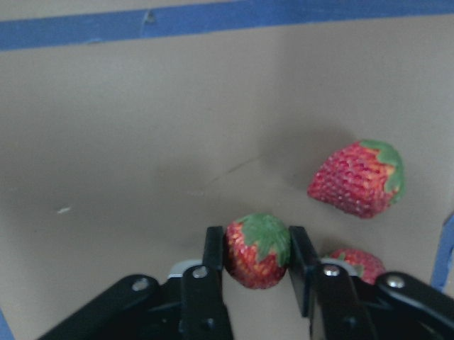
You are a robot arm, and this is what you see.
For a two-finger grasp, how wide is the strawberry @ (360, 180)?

0.031 meters

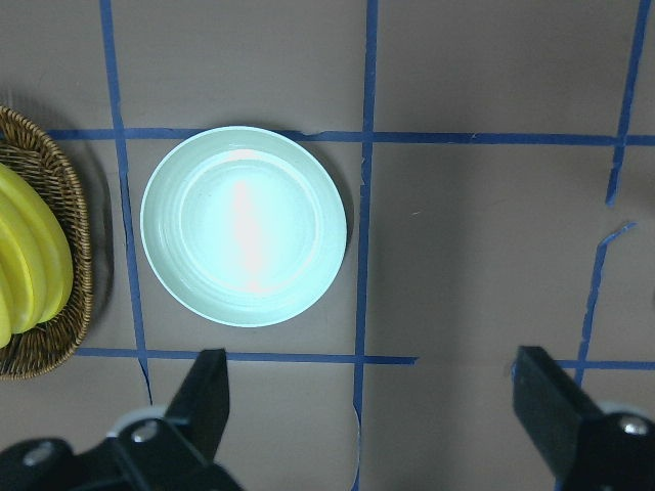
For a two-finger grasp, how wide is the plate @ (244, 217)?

0.197 meters

